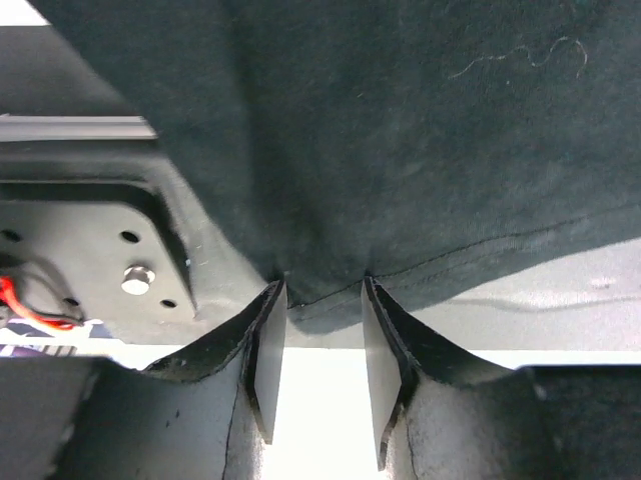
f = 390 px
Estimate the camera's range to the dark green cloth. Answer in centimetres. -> 11.2 cm
